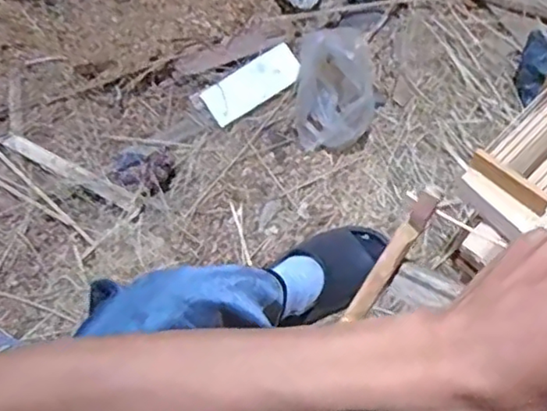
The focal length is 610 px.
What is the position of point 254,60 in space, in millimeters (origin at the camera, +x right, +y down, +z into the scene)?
(-29, -227, 977)

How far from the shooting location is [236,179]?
2.964 feet

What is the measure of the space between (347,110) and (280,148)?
122mm

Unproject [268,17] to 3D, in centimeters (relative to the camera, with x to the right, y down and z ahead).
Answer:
(-0.6, -30.0, 99.7)

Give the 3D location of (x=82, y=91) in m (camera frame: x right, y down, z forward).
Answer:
(-0.291, -0.174, 0.959)

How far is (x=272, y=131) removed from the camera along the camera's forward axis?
0.945m

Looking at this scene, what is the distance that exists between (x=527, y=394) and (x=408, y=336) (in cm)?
5.5

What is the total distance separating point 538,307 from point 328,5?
2.686 ft

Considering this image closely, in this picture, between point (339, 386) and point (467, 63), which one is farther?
point (467, 63)

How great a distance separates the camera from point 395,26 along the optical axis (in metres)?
0.984

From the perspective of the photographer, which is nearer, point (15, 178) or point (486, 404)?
point (486, 404)

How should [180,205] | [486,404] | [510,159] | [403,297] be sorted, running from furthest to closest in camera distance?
1. [180,205]
2. [510,159]
3. [403,297]
4. [486,404]

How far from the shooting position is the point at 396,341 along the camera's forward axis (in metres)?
0.271

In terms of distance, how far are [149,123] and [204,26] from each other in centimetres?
18.0

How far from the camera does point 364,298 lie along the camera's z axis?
30.9 centimetres

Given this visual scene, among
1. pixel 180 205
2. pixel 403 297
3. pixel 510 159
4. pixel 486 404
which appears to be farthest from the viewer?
pixel 180 205

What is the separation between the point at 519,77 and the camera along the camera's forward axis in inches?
36.49

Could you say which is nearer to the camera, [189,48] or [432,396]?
[432,396]

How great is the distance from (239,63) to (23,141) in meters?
0.346

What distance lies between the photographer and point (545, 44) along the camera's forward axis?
915mm

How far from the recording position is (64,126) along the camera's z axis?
948 mm

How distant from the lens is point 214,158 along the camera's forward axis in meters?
0.928

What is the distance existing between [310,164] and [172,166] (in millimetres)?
206
